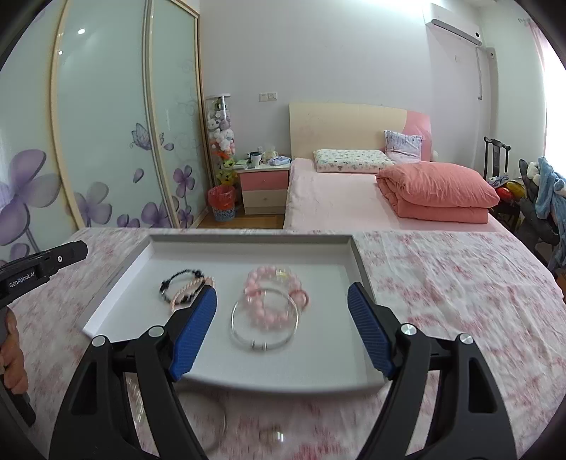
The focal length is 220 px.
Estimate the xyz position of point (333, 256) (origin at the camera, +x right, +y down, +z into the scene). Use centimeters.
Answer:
(6.8, 3.6, 28.9)

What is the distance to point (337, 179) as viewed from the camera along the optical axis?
1.483 m

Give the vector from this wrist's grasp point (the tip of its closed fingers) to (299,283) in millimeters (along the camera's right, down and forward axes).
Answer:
(18, 25, 116)

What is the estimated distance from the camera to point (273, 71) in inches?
65.49

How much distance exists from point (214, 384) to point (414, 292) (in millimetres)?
239

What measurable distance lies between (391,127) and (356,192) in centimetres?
107.2

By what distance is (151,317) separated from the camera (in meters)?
0.210

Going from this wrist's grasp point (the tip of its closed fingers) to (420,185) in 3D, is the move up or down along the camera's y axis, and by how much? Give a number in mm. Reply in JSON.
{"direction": "up", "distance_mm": 247}

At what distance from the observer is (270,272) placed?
0.874 feet

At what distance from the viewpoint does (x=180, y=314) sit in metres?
0.083

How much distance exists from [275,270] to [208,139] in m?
2.083

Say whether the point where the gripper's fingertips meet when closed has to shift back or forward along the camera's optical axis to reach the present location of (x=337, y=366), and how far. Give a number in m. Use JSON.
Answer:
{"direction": "forward", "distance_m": 0.032}

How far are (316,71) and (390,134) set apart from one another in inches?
36.09

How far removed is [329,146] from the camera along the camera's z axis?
1917 millimetres

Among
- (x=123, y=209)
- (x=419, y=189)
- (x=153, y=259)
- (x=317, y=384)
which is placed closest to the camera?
(x=317, y=384)

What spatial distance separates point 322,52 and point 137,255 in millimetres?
2189

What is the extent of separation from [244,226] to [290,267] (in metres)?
1.622

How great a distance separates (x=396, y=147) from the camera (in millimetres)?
1726

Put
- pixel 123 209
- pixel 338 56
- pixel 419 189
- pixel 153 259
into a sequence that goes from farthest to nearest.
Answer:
1. pixel 338 56
2. pixel 123 209
3. pixel 419 189
4. pixel 153 259

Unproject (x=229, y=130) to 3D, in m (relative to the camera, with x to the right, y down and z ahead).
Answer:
(-0.499, -0.925, 1.843)

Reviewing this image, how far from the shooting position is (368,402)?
0.126 meters

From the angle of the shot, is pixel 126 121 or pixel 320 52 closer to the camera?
pixel 126 121

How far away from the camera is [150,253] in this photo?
1.026 ft

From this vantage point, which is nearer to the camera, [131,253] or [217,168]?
[131,253]

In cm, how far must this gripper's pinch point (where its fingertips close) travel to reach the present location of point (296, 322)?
9.5

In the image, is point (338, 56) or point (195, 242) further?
point (338, 56)

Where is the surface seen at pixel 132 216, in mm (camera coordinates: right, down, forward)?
(-915, -82, 1100)
